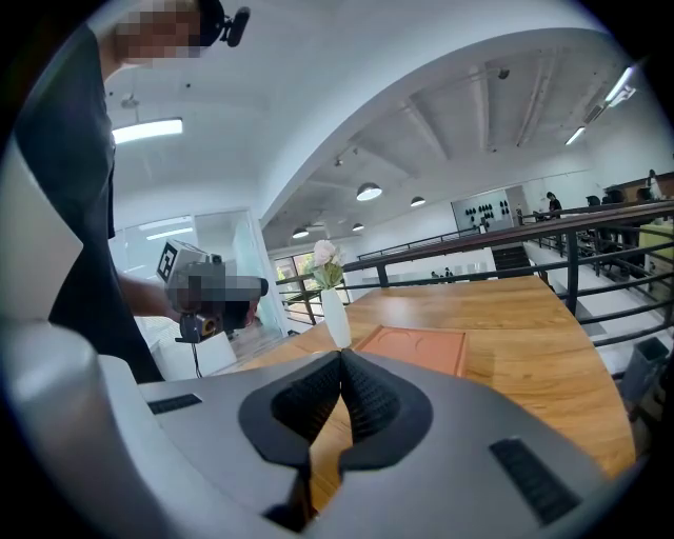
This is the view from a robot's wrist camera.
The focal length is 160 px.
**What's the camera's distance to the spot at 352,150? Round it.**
Its depth is about 3.2 m.

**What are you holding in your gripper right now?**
I'm not holding anything in my gripper.

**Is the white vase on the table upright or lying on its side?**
The white vase is standing upright.

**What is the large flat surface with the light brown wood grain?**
A wooden table

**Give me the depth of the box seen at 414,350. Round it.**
0.3 m, roughly.

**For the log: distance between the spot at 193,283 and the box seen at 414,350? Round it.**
The distance is about 0.4 m.

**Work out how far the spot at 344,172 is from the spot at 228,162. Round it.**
Estimated: 3.0 m.

